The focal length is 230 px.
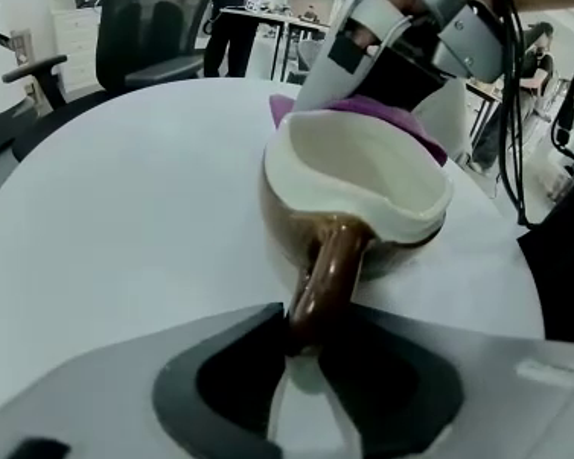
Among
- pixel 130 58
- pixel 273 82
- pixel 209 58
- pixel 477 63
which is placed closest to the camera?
pixel 477 63

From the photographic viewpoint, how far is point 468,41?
0.09m

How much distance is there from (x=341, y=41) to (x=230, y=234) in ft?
0.45

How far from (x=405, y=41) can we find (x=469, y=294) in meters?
0.19

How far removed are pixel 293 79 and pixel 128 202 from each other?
1.963 ft

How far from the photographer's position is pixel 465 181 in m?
0.25

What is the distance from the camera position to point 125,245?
0.419 ft

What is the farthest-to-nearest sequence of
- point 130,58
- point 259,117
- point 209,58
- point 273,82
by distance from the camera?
point 209,58
point 130,58
point 273,82
point 259,117

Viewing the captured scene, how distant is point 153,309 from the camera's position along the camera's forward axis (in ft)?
0.36

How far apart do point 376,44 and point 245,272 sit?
156 mm

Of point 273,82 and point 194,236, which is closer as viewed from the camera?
point 194,236

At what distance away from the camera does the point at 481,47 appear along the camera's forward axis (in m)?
0.08

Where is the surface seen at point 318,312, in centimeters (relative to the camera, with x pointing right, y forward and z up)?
(1.2, 8.7, -3.2)

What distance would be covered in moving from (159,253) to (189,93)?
236 millimetres

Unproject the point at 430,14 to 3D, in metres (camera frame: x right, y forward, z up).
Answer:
(0.084, 0.085, 0.124)

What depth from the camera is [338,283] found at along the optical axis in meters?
0.09

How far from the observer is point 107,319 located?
0.10 m

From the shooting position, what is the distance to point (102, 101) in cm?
63.8

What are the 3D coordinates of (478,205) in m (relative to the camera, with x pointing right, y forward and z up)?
(0.221, 0.218, 0.021)

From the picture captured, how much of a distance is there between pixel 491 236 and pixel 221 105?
0.34 m

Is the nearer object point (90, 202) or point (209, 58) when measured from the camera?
point (90, 202)

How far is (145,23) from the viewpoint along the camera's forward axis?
53.6cm

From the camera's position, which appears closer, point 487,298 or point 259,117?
point 487,298
